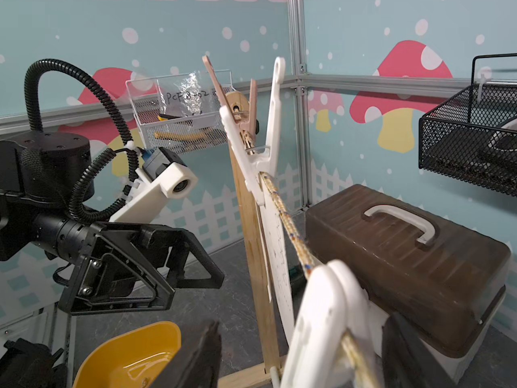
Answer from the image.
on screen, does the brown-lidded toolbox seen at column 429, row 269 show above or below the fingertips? In the picture, the brown-lidded toolbox seen at column 429, row 269 is above the fingertips.
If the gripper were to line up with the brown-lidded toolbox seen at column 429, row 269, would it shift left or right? Should be right.
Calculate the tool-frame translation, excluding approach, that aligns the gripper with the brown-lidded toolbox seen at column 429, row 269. It's 7.4 inches right and 7.4 inches down.
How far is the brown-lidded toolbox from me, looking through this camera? About 15.4 inches from the camera.
